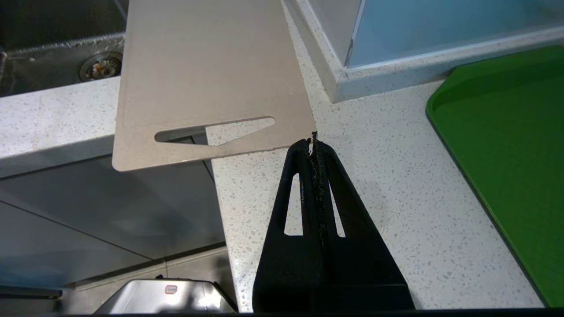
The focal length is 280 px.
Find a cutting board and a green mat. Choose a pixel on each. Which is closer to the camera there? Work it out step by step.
Cutting board: pixel (206, 70), depth ≈ 39.0 cm
Green mat: pixel (507, 145), depth ≈ 34.3 cm
Comparison: 34.3 < 39.0
Closer: green mat
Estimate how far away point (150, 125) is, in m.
0.351
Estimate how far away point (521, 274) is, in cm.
27.8
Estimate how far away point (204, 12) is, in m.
0.439
